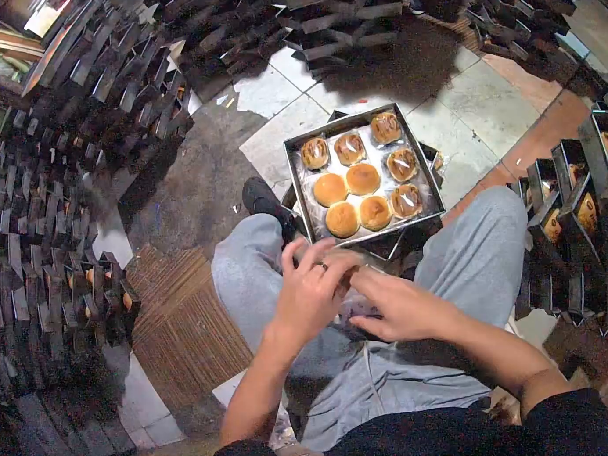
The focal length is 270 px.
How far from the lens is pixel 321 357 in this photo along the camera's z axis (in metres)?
0.48

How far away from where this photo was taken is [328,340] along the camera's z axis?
0.49 metres

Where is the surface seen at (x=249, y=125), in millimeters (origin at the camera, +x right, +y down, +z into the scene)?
(-257, -473, 1170)

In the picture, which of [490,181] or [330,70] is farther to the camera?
[330,70]

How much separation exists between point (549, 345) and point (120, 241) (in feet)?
7.10

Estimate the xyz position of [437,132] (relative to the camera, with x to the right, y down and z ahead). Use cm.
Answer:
(53.9, -39.1, 95.4)

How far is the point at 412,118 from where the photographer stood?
1000mm

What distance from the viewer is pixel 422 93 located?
0.98 metres

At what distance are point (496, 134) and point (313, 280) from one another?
40.59 inches

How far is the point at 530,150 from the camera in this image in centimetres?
78.2

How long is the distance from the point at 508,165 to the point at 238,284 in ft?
3.40

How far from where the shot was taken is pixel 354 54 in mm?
1030

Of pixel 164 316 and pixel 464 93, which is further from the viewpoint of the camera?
pixel 164 316

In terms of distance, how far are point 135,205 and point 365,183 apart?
1.28 metres

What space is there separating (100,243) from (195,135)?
0.91 meters

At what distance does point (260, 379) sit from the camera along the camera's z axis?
33.4 cm

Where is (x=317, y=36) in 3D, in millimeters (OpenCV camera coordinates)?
(50, -916, 1052)

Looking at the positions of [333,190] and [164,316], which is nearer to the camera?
[333,190]

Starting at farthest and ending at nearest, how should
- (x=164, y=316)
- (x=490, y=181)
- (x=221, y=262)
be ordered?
(x=164, y=316)
(x=490, y=181)
(x=221, y=262)

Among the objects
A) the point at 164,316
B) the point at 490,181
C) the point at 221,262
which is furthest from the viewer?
the point at 164,316

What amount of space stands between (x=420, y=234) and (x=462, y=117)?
21.36 inches

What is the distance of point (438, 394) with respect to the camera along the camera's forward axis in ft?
1.15

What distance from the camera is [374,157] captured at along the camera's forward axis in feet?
2.80
